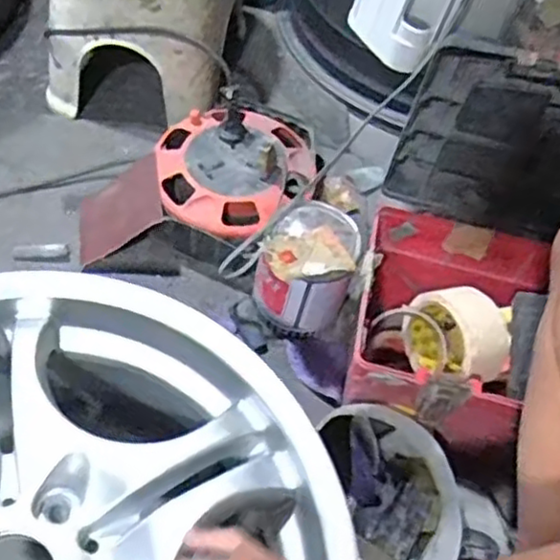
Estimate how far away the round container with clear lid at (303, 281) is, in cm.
77.3
